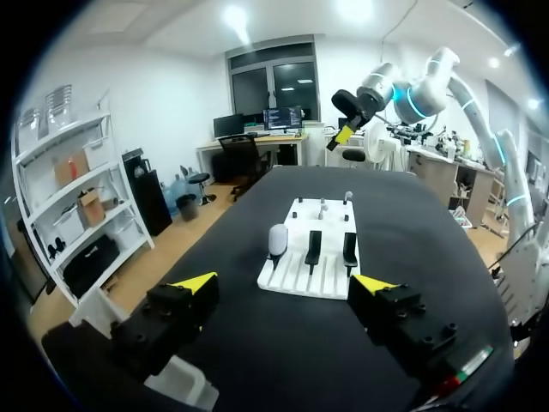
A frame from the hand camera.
Comparing how far point (208,119) and point (286,311) are from the camera, the farther is point (208,119).
Of point (223,202) and point (347,251), the camera is closer to point (347,251).
The distance between the lens and point (225,195) is 2.52 m.
Checking point (305,96) against point (251,247), the one with less depth is point (251,247).
